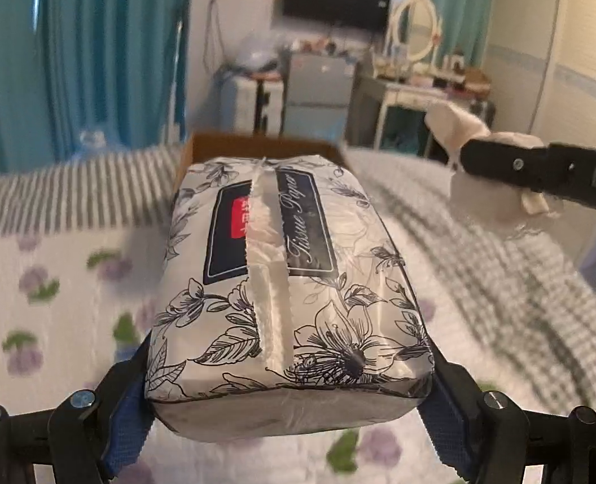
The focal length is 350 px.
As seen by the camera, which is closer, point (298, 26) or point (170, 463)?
point (170, 463)

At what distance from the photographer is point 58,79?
1564mm

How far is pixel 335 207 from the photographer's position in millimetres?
118

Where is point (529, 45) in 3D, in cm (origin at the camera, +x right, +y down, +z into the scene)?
(170.2, -141.7, 181.4)

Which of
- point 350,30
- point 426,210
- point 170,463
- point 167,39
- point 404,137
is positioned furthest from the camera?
point 404,137

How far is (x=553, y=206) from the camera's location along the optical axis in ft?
0.438

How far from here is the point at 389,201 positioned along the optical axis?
0.604 m

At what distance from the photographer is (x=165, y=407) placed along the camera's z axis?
2.99 inches

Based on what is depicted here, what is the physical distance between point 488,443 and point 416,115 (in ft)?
8.717

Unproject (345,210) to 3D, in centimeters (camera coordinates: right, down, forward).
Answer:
(1.6, -1.1, 11.9)

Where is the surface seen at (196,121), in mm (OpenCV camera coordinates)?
(-646, -773, 2065)

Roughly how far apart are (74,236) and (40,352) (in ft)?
0.623

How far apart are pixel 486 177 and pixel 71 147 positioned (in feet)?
7.695

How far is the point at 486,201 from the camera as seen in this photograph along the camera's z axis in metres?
0.154

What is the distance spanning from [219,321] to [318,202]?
0.054m

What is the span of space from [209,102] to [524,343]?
2.106 metres

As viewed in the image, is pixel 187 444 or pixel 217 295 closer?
pixel 217 295

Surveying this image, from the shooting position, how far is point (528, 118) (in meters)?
2.009

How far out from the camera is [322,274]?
0.095 m

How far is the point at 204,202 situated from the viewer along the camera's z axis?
0.120 m

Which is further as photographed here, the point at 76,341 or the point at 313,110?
the point at 313,110

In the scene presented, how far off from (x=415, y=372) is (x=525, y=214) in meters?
0.107

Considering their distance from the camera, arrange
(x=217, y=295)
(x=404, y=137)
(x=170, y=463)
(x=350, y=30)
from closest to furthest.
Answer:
(x=217, y=295), (x=170, y=463), (x=350, y=30), (x=404, y=137)
